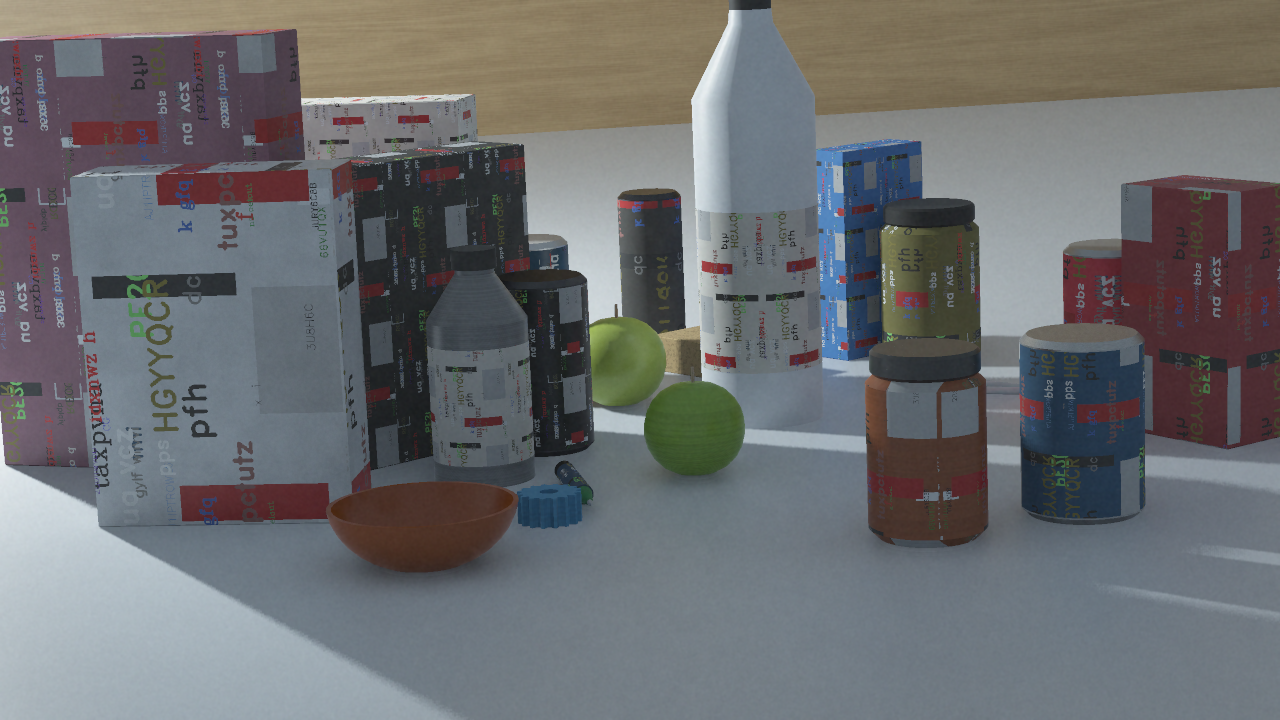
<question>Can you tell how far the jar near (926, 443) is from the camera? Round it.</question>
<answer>Roughly 1.4 m.</answer>
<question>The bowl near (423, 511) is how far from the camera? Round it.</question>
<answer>Depth: 1.5 m.</answer>
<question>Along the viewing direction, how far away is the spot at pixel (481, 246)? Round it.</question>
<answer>Somewhere near 1.7 m.</answer>
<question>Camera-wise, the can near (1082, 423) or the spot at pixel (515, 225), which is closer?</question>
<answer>The can near (1082, 423), it seems.</answer>
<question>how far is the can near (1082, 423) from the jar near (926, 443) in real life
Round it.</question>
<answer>Around 0.1 m.</answer>
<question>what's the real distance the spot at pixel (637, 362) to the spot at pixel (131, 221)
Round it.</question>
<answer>Approximately 0.4 m.</answer>
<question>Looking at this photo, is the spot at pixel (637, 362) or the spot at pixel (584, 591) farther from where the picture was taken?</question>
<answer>Farther: the spot at pixel (637, 362)</answer>
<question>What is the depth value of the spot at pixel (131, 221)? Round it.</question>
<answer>That's 1.5 m.</answer>
